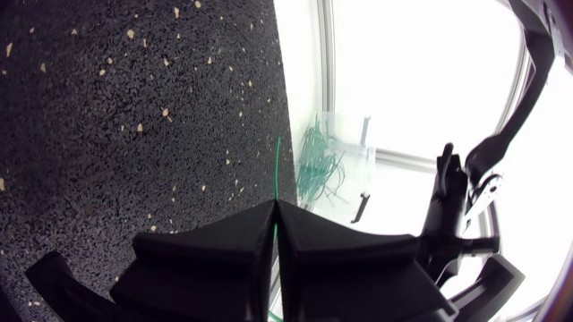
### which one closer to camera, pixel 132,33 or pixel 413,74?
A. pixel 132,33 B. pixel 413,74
A.

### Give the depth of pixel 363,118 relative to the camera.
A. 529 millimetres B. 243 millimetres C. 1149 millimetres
A.

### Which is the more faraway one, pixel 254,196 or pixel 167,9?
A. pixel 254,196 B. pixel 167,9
A.

